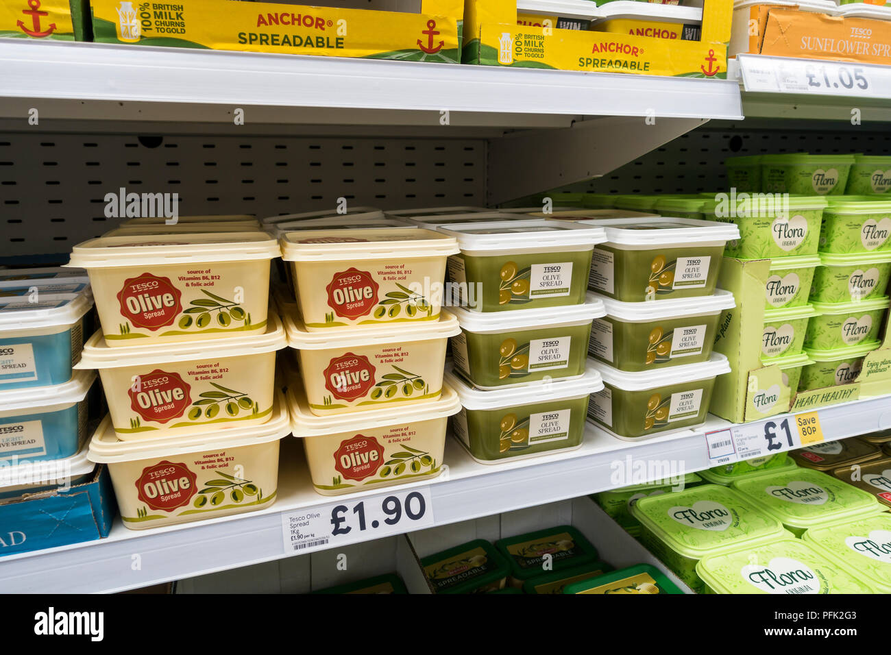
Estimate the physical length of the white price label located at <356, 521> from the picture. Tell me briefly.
Best guess, 14.6 cm.
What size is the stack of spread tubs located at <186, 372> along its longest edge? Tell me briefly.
I make the stack of spread tubs located at <186, 372> about 25.9 cm.
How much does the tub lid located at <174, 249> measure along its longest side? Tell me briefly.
Approximately 18.2 cm.
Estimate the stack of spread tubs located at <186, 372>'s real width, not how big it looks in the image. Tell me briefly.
Approximately 17.6 cm.
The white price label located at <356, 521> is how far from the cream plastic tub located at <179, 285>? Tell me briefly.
That's roughly 27.3 cm.
